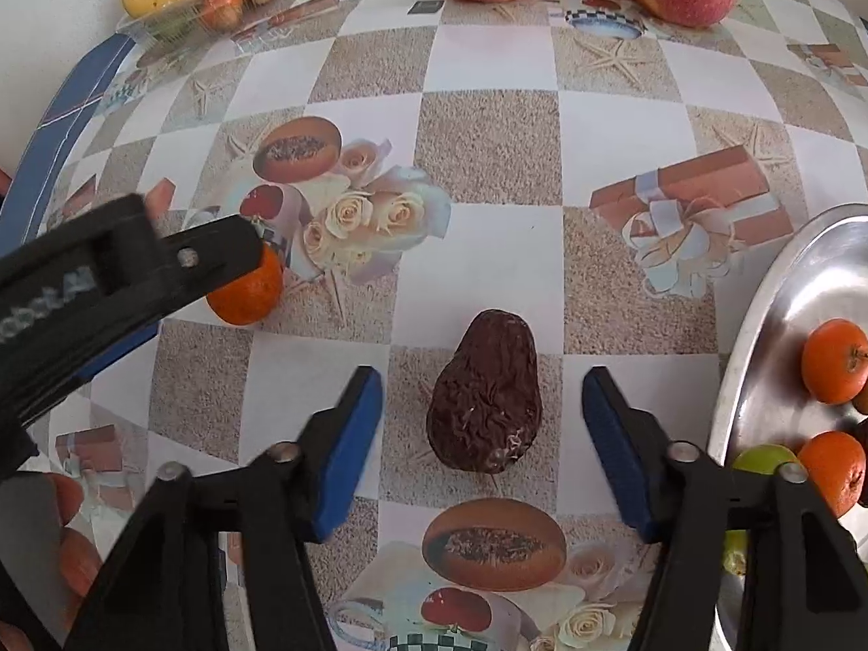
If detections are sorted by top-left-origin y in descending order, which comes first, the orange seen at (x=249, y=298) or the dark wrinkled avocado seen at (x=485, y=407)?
the dark wrinkled avocado
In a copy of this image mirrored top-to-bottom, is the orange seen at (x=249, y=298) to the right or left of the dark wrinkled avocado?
left
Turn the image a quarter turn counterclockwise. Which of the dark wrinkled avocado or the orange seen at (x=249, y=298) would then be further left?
the orange
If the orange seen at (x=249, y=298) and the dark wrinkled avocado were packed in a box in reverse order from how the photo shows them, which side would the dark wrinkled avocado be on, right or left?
left
